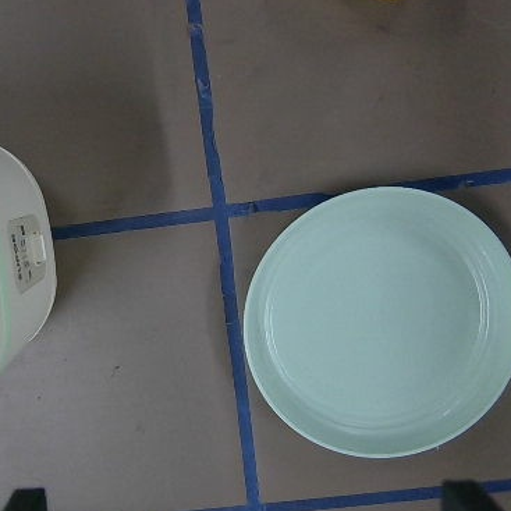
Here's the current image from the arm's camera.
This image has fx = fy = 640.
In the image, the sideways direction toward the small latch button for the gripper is left.
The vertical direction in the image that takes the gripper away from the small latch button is down.
